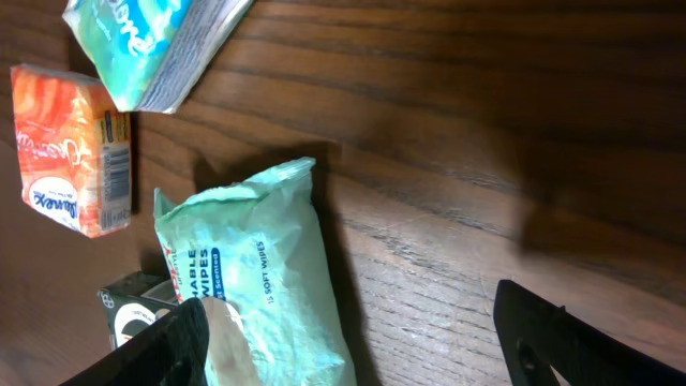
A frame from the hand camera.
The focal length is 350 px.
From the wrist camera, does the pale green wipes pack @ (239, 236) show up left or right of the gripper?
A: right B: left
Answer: B
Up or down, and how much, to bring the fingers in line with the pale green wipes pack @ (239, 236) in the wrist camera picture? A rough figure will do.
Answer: 1 cm up
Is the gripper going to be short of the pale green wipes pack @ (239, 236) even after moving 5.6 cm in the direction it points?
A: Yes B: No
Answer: B
